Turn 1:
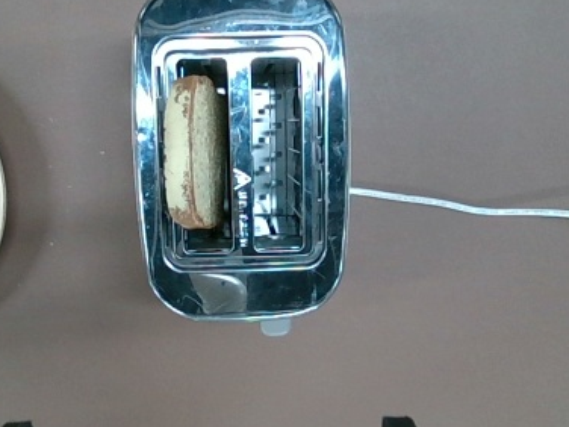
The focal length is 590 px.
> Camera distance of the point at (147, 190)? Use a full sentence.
The point at (147, 190) has a depth from the camera of 41.7 cm.
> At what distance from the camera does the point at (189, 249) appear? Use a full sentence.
The distance between the lens and the point at (189, 249) is 44.3 cm.
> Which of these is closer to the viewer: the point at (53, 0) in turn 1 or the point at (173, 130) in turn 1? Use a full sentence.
Between the point at (53, 0) in turn 1 and the point at (173, 130) in turn 1, the one more in the foreground is the point at (173, 130) in turn 1.
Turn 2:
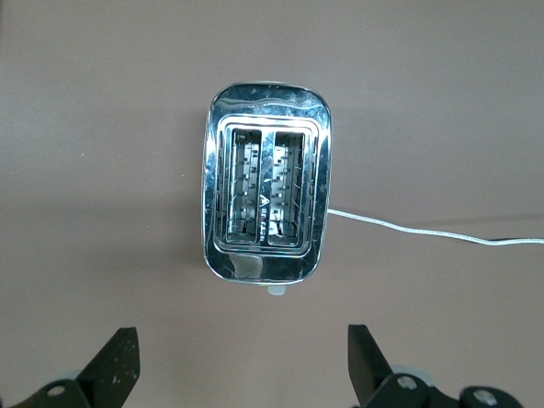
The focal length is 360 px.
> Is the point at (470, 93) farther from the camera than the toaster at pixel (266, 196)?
yep
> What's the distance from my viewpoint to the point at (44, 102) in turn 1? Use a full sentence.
The distance from the camera to the point at (44, 102) in turn 1 is 57.4 cm.
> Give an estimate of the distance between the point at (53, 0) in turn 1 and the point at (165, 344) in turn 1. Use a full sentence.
The distance of the point at (53, 0) in turn 1 from the point at (165, 344) in turn 1 is about 36.8 cm.
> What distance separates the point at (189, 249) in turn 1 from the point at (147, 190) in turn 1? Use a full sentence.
A string stretched from the point at (189, 249) in turn 1 to the point at (147, 190) in turn 1 would measure 5.7 cm.
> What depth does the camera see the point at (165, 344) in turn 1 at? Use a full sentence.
The point at (165, 344) in turn 1 appears at a camera distance of 62.2 cm.
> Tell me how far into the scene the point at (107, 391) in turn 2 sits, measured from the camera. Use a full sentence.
The point at (107, 391) in turn 2 appears at a camera distance of 12.2 cm.
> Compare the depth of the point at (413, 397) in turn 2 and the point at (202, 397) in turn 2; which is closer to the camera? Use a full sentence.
The nearer to the camera, of the point at (413, 397) in turn 2 and the point at (202, 397) in turn 2, is the point at (413, 397) in turn 2.
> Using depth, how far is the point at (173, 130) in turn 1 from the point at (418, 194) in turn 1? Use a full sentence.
Between the point at (173, 130) in turn 1 and the point at (418, 194) in turn 1, the distance is 31.7 cm.
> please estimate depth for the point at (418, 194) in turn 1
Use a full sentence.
Along the camera's viewing axis, the point at (418, 194) in turn 1 is 61.9 cm out.
